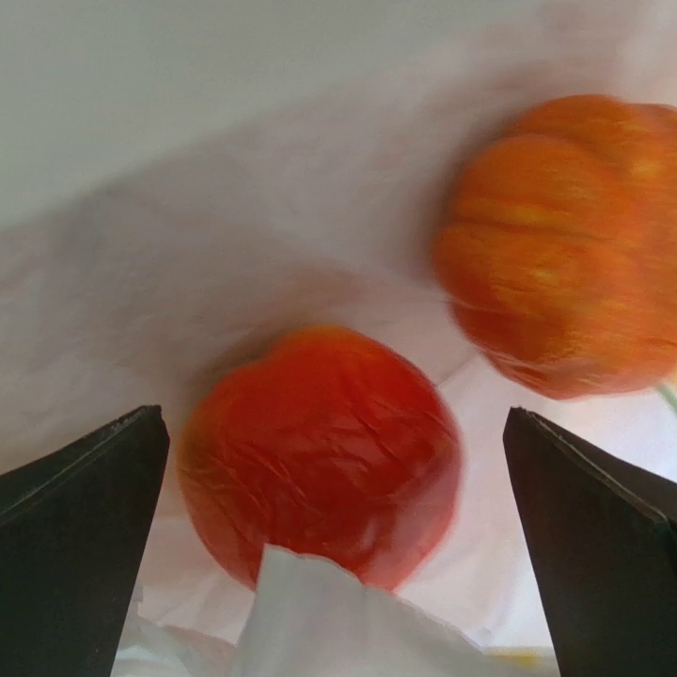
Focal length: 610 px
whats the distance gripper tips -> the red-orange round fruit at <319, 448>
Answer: 1.8 centimetres.
